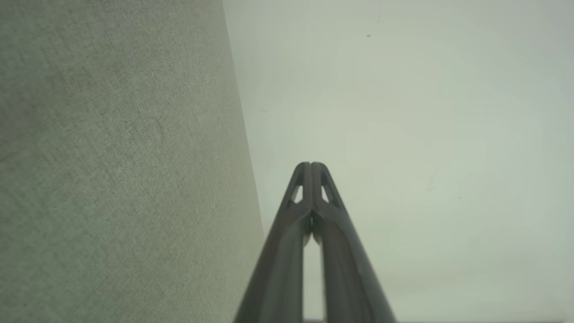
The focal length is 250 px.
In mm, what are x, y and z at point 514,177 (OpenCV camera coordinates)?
(494, 35, 506)

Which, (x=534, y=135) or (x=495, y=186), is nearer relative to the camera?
(x=534, y=135)

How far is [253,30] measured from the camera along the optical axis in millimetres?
463

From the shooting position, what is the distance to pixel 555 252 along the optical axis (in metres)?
0.579

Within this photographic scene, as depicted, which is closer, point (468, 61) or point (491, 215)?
point (468, 61)

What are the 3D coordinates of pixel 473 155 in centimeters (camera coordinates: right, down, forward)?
(39.2, -1.3, 50.1)

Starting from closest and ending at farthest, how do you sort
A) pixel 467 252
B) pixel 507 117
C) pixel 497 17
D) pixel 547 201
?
pixel 497 17, pixel 507 117, pixel 547 201, pixel 467 252

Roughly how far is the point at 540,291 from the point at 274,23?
3.302 feet

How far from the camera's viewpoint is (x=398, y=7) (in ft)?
1.331

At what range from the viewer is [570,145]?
45.1 cm

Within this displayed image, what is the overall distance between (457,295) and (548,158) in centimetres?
47.1

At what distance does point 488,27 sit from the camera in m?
0.398

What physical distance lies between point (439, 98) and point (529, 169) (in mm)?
266

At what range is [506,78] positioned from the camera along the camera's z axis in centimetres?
42.1

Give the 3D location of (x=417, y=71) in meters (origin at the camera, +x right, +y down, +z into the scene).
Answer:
(0.237, -0.164, 0.442)

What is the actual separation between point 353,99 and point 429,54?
0.150 meters

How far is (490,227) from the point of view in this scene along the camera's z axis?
0.578m

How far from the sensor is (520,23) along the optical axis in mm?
385

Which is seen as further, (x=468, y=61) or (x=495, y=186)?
(x=495, y=186)

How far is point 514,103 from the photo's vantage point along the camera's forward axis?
0.436 m

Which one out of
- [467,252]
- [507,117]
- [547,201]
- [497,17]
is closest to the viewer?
[497,17]

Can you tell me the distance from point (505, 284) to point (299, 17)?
873mm

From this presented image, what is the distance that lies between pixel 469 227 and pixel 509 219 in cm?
9.1
